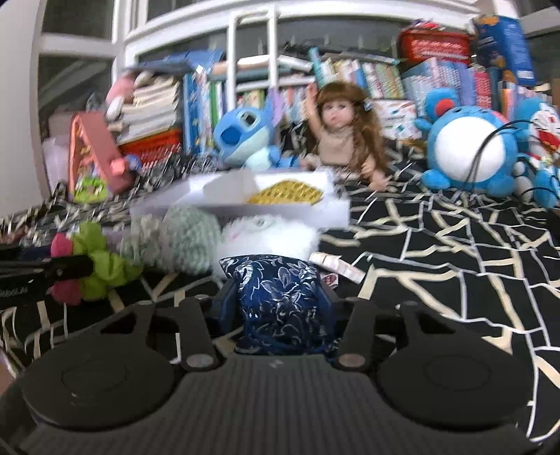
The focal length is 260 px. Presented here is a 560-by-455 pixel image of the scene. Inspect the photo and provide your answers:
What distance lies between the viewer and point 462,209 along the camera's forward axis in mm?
338

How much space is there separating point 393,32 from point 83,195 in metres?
1.130

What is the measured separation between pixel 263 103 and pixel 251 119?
0.146 m

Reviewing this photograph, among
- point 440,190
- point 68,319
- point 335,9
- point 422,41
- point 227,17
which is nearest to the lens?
point 68,319

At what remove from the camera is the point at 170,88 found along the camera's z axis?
2.035 ft

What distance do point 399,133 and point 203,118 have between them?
0.507 metres

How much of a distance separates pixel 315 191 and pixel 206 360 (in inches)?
13.88

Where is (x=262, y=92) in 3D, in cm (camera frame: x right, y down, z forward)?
(-3.8, -34.4, 62.2)

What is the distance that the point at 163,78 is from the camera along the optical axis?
61.6 cm

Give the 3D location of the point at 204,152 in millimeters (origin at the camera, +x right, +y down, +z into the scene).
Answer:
(-190, -187, 651)

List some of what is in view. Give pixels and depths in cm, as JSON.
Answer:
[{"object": "white fluffy toy", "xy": [266, 235], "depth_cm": 22.4}, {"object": "navy floral pouch", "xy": [277, 287], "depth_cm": 14.3}]

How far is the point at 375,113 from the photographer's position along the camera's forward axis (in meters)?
0.478

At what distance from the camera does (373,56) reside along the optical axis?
0.556 m

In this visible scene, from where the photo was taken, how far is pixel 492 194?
0.371 metres

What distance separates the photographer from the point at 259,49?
0.805m

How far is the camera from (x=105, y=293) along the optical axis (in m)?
0.196

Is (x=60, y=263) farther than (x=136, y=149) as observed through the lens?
No

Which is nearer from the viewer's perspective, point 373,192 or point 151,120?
point 373,192
